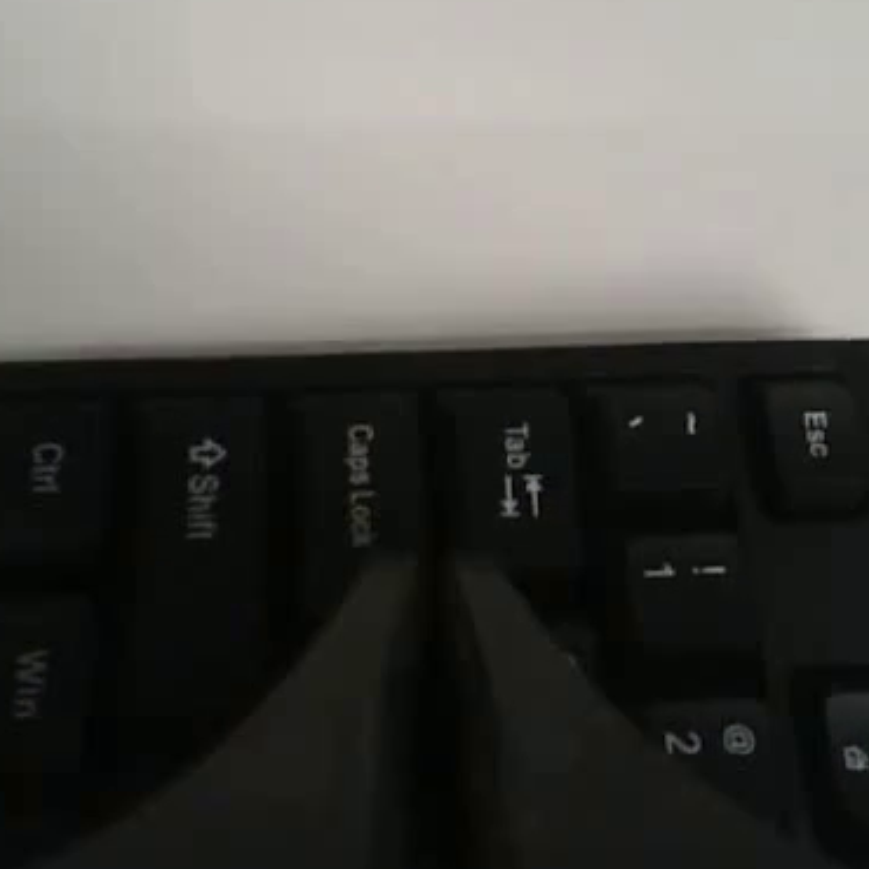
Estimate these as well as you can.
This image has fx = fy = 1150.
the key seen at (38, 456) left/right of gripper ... Left.
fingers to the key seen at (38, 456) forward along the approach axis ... 1 inch.
